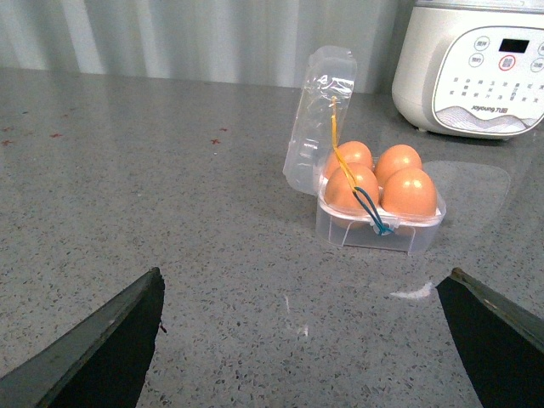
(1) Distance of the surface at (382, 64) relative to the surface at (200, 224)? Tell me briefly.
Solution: They're about 22.9 inches apart.
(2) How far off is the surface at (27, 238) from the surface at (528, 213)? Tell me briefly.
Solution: 17.4 inches or so.
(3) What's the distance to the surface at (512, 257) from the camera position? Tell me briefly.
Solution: Estimated at 10.5 inches.
